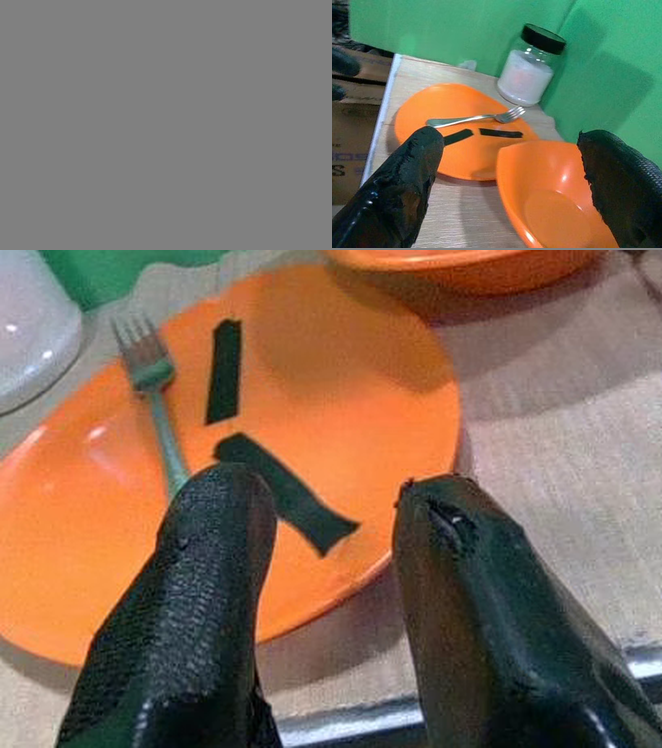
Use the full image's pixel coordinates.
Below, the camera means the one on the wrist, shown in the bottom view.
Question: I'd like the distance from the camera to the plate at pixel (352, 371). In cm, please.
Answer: 28.5 cm

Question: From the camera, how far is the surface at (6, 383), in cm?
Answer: 36.6 cm

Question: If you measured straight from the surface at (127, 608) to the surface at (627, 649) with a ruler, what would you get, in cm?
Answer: 15.2 cm

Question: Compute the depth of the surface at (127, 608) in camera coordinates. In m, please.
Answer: 0.068 m

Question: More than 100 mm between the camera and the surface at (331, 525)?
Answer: Yes

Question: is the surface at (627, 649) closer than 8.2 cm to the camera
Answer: No

